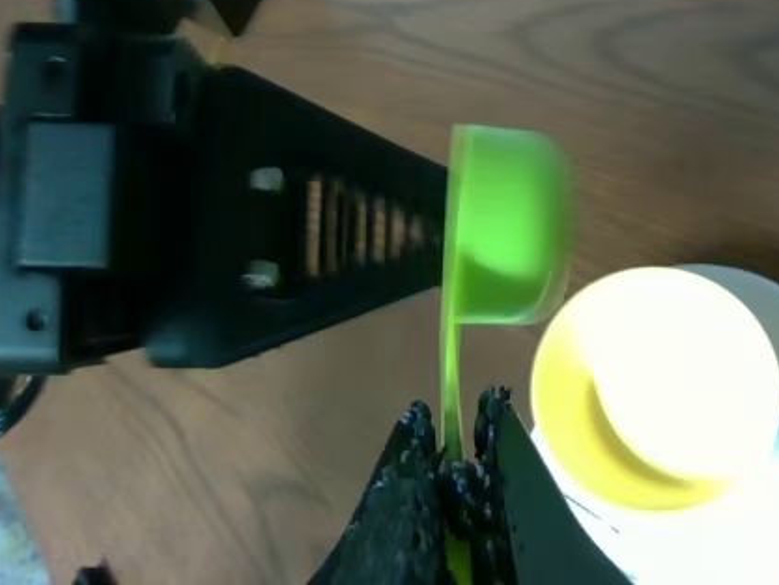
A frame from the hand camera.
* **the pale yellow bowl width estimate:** 4.6 inches
